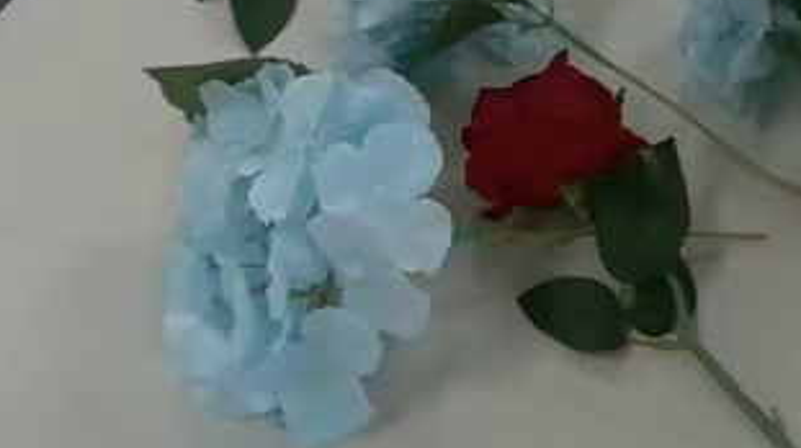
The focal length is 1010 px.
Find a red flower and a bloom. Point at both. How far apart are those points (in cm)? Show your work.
Red flower: pixel (529, 142), depth ~ 46.8 cm
Bloom: pixel (253, 284), depth ~ 41.9 cm
Difference in the image plane ~ 13.3 cm
Depth difference = 46.8 - 41.9 = 4.9 cm
Distance = sqrt(difference in the image plane**2 + depth difference**2) = sqrt(13.3**2 + 4.9**2) = 14.2 cm
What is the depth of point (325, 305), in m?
0.41
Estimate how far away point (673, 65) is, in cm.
57.9
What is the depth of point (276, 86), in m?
0.42
